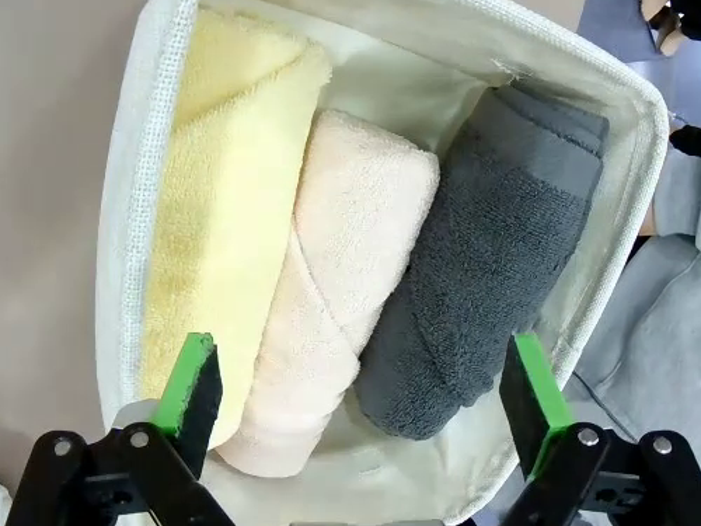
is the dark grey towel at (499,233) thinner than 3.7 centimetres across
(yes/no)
No.
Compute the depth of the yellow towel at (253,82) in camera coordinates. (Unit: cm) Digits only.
18.6
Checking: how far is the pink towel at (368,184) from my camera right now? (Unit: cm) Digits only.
22.9
